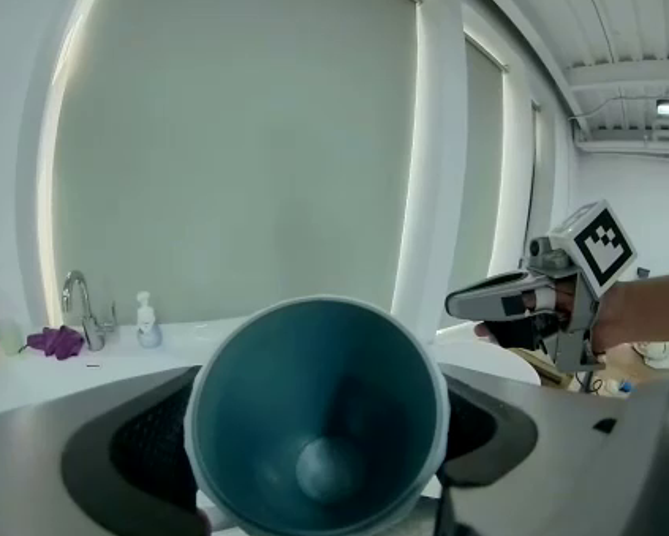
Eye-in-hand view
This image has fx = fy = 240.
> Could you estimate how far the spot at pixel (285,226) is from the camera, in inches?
about 36.6 inches
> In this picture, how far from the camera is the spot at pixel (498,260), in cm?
about 172.4 centimeters
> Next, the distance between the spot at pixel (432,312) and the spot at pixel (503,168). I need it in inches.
about 53.0 inches
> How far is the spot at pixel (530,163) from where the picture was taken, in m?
about 1.452 meters
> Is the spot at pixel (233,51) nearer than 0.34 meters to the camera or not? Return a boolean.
false
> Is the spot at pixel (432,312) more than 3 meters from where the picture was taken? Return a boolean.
false
